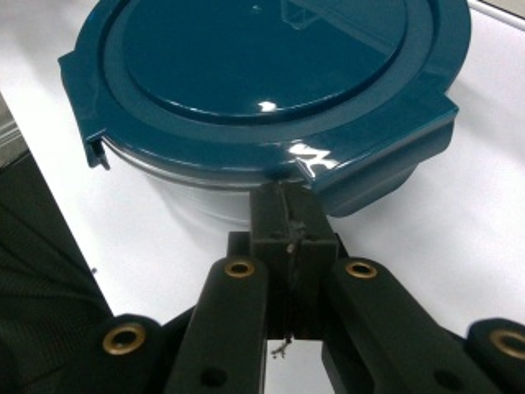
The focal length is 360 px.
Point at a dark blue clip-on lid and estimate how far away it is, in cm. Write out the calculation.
Position in the image: (243, 94)
Edge pixels: (74, 108), (456, 108)
Size in the image = 456 - 74 = 382 px
Physical size ≈ 11.1 cm
Distance = focal length * physical size / size in the image = 360 * 11.1 / 382 = 10.5 cm
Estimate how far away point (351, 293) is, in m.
0.065
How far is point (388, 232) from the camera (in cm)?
15.7
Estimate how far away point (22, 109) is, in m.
0.232
